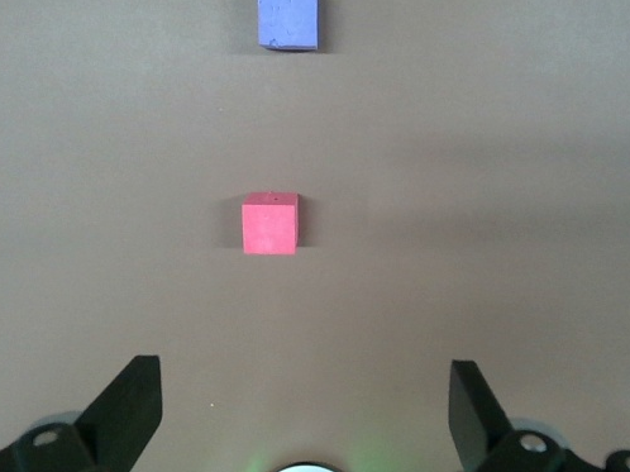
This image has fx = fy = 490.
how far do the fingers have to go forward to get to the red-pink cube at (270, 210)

Approximately 39 cm

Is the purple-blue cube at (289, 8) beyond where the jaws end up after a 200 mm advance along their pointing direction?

Yes

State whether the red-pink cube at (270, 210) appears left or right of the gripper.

Left

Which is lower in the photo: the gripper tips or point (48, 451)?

Point (48, 451)

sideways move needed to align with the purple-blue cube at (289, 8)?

4 cm left

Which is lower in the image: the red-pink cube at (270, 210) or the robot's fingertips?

The robot's fingertips

